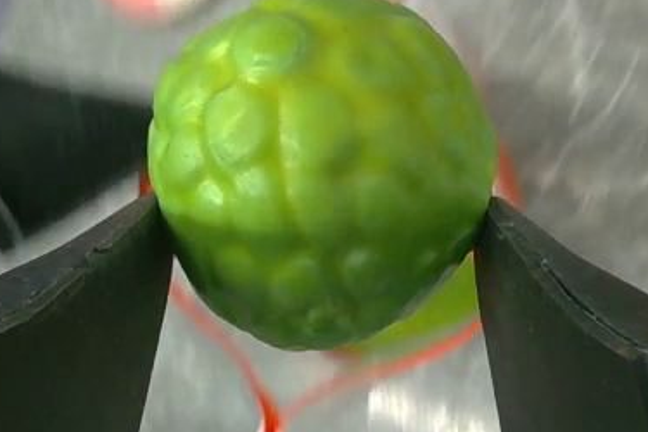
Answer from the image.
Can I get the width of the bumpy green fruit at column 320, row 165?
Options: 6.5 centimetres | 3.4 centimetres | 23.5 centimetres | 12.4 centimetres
6.5 centimetres
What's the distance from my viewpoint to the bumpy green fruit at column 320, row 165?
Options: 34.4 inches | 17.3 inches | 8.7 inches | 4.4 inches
4.4 inches
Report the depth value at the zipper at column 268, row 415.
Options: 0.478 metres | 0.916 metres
0.478 metres
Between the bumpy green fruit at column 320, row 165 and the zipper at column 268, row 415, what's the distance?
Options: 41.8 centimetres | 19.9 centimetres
41.8 centimetres
